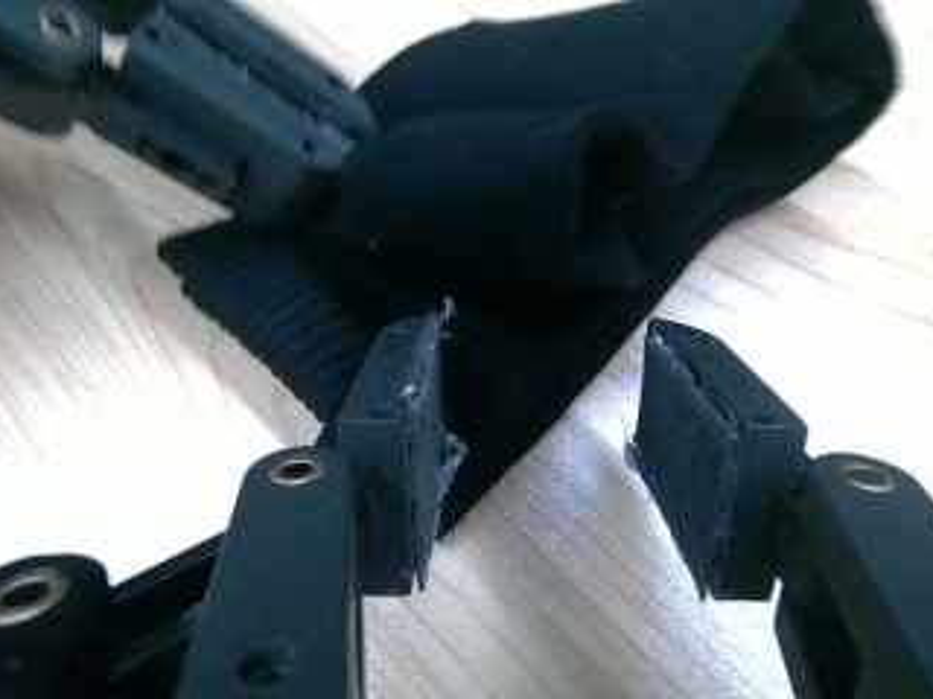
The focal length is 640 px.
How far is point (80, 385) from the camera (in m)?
0.13
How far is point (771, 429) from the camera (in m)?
0.07
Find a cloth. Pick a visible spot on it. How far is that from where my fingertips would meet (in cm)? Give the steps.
Where the fingertips would meet: at (541, 386), depth ≈ 11.2 cm
Cloth: at (593, 129), depth ≈ 8.4 cm
Forward = object depth - fingertip depth = 8.4 - 11.2 = -2.8 cm
Right of the fingertips ≈ 0.5 cm
Down from the fingertips ≈ -3.6 cm
Straight-line distance = sqrt(forward^2 + right^2 + down^2) = sqrt((-2.8)^2 + 0.5^2 + (-3.6)^2) = 4.6 cm
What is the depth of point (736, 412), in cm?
6.9
